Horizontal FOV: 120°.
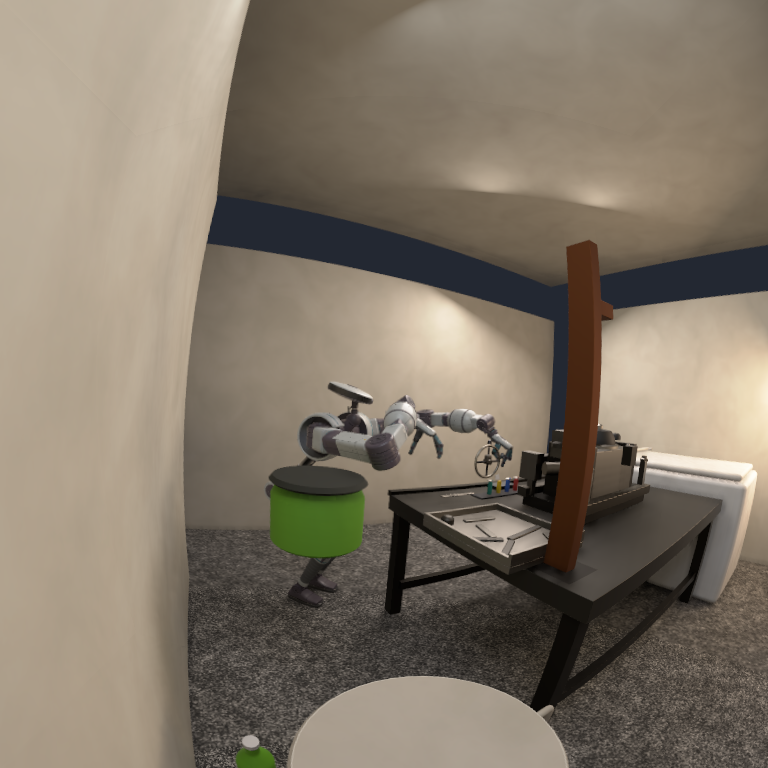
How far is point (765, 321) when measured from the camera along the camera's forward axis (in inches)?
74.31

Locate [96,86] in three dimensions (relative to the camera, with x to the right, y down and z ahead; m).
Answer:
(-0.267, -0.276, 0.182)

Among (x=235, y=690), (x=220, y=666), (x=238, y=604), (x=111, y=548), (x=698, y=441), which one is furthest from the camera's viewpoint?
(x=698, y=441)

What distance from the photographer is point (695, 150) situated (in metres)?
1.35

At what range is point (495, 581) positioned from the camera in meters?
2.21

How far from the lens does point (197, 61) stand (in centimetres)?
45.7

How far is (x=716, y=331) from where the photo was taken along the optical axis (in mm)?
2357

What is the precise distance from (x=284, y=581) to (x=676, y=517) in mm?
2296

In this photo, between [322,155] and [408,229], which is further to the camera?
[408,229]

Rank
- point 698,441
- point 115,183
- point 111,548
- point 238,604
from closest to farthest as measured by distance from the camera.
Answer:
1. point 115,183
2. point 111,548
3. point 238,604
4. point 698,441

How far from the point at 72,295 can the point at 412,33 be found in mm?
1787

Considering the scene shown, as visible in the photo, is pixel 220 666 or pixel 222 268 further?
pixel 222 268

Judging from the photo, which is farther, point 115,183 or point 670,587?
point 670,587

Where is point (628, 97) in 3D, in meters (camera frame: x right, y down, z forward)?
(1.289, -1.510, 1.200)

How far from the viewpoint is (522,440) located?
163.60 inches

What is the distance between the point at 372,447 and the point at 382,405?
2023 millimetres

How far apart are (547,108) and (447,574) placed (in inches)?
107.34

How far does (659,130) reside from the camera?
4.401 ft

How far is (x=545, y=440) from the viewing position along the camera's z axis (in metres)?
4.36

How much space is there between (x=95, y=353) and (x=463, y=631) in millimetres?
2014

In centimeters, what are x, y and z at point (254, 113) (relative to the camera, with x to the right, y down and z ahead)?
(-79.3, -165.6, 172.1)

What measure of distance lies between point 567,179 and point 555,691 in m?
2.92

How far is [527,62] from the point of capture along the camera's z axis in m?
1.19
